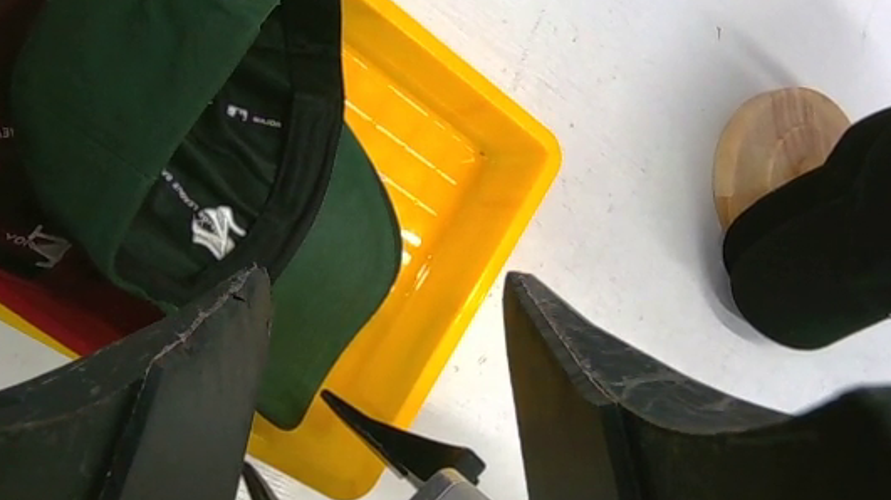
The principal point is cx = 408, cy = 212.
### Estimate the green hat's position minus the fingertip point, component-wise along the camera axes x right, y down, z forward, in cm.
[-9.2, -5.4, 23.4]

